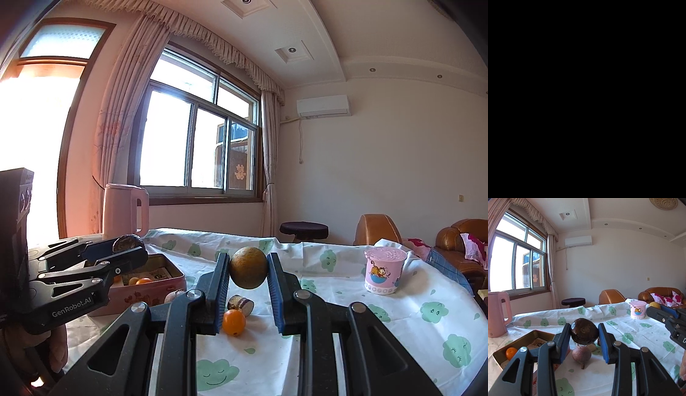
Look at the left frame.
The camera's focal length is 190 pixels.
Between the tin located at (159, 285) and point (223, 210), the object deeper in the scene is point (223, 210).
From where the picture was taken, point (378, 215) is about 128.0cm away.
The scene depth at point (380, 249) is 34.6cm.
Measured from the camera, the closer of the pink lidded cup located at (384, 268) and the yellow-brown round fruit located at (249, 271) is the yellow-brown round fruit.
